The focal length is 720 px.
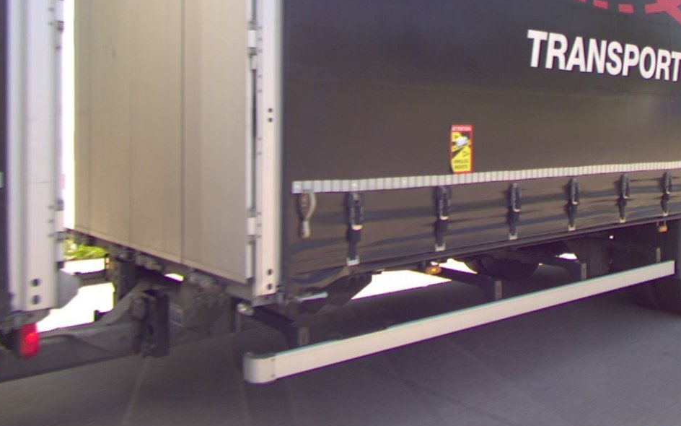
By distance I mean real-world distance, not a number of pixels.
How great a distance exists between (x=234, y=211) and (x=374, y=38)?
1374 millimetres

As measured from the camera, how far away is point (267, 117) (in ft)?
12.5

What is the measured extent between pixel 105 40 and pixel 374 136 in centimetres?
157

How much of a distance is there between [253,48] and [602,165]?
238 centimetres

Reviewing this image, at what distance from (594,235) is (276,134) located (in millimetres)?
3593

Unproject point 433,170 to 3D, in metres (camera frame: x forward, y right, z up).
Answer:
(3.55, 0.47, 0.21)

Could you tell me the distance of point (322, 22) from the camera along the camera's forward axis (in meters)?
3.39

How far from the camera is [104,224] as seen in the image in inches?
153

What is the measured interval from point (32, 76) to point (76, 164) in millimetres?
2676

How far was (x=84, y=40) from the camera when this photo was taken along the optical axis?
405 cm

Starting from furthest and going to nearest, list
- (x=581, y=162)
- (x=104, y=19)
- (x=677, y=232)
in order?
1. (x=677, y=232)
2. (x=581, y=162)
3. (x=104, y=19)

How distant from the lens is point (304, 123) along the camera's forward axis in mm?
3540

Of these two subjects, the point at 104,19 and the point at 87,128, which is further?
the point at 87,128

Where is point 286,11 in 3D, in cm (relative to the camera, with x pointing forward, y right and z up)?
(362, -27, 99)

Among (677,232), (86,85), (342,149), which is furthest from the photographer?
(677,232)

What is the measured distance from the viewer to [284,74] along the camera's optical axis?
12.0 feet

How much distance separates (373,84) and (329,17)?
1.20 feet

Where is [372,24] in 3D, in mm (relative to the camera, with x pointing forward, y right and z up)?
(3336, 155, 862)

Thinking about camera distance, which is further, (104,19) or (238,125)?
(238,125)

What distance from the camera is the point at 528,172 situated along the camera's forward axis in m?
4.15

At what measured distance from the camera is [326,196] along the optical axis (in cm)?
342

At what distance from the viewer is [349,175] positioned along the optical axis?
3.33 meters
